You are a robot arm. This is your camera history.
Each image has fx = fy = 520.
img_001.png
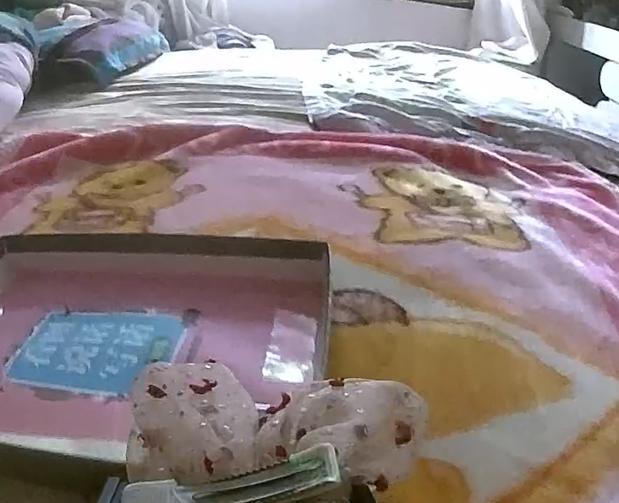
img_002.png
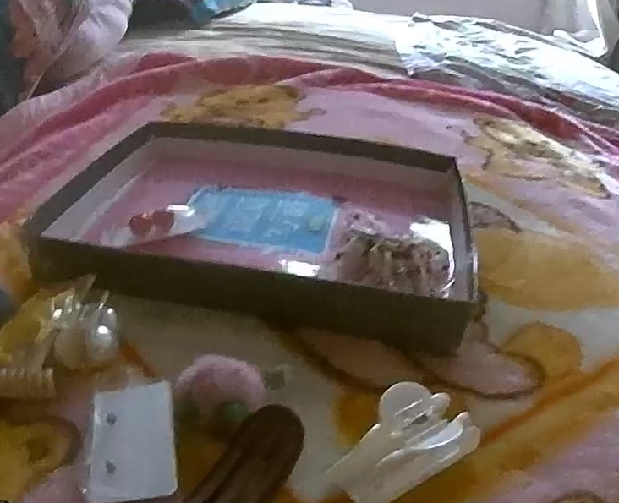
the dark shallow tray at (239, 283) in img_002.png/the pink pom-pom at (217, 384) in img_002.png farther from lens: the dark shallow tray
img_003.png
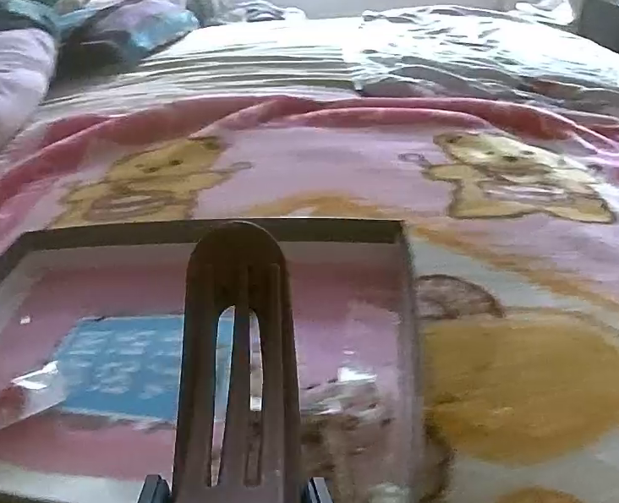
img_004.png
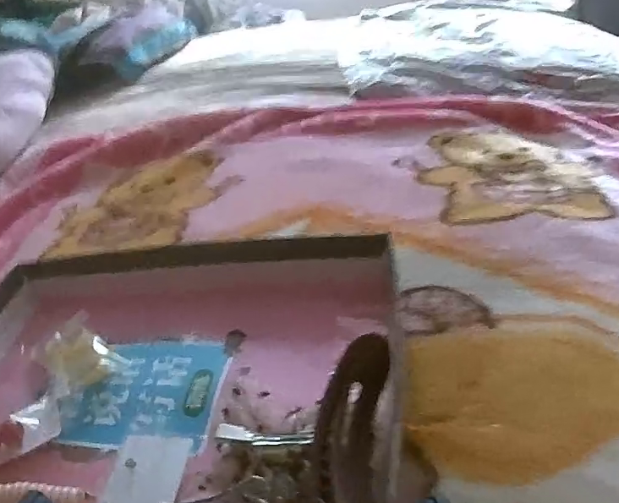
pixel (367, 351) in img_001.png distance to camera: 356 mm
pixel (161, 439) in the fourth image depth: 247 mm
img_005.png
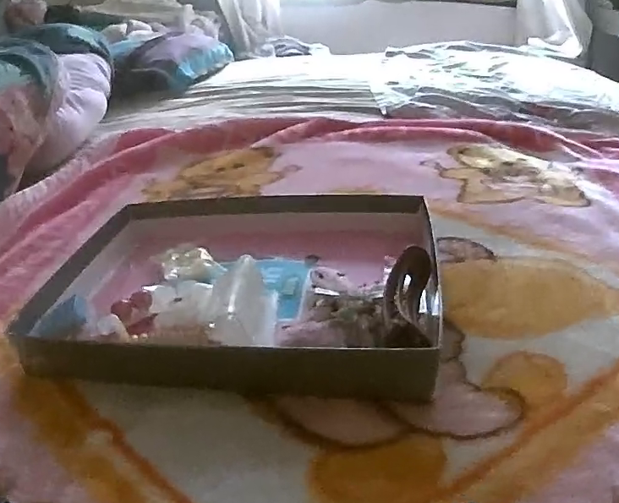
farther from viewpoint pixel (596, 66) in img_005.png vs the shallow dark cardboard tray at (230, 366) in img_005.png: pixel (596, 66) in img_005.png
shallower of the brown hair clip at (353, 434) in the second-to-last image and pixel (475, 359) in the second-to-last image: the brown hair clip at (353, 434) in the second-to-last image
